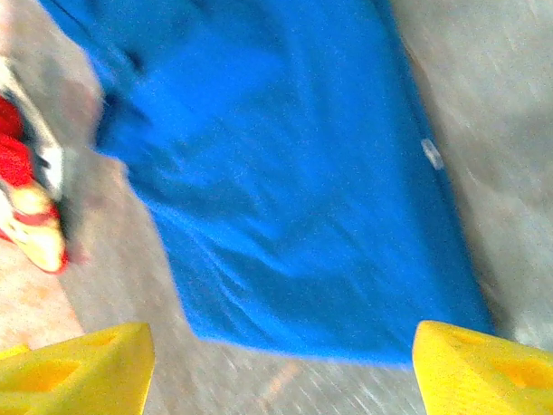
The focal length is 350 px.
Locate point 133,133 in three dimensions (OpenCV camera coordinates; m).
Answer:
(-0.110, -0.057, 0.273)

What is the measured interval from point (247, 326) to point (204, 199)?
0.098 meters

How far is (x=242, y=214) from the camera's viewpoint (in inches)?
9.37

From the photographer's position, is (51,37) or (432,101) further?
(51,37)

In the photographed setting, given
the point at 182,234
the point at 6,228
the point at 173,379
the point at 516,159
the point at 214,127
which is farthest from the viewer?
the point at 6,228

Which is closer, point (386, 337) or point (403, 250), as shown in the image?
point (403, 250)

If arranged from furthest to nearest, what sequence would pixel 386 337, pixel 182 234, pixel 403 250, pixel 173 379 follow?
pixel 173 379 > pixel 182 234 > pixel 386 337 > pixel 403 250

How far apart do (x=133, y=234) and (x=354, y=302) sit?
283 millimetres

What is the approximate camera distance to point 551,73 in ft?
0.386

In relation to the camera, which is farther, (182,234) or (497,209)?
(182,234)

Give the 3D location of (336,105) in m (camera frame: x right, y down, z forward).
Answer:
(0.028, -0.048, 0.164)

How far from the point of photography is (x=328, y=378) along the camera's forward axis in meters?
0.243

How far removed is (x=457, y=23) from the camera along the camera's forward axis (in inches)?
5.17

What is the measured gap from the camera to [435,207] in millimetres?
147

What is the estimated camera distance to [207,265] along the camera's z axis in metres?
0.287

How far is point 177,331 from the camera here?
38.8 cm

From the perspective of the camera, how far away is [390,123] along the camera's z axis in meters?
0.148

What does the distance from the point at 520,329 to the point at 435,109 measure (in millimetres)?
101

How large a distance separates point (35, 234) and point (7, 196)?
63 millimetres

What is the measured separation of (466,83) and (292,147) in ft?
0.287

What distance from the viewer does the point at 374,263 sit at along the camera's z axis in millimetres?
170

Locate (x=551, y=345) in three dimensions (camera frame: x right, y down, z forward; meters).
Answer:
(0.113, 0.057, 0.143)
